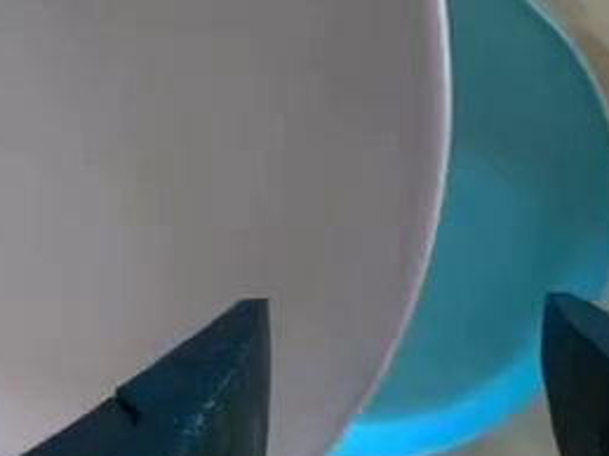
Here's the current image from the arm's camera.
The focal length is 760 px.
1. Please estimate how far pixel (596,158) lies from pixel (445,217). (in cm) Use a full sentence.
Taking depth into account, pixel (596,158) and pixel (445,217) are 5.7 centimetres apart.
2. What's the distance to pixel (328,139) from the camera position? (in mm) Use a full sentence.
From where the picture was taken, pixel (328,139) is about 133 millimetres away.
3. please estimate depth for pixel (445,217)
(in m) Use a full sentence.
Pixel (445,217) sits 0.281 metres from the camera.
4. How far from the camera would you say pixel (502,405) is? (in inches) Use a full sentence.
Pixel (502,405) lies at roughly 10.5 inches from the camera.
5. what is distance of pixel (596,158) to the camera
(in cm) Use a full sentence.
Pixel (596,158) has a depth from the camera of 26.0 centimetres.
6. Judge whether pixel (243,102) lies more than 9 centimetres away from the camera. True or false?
True.
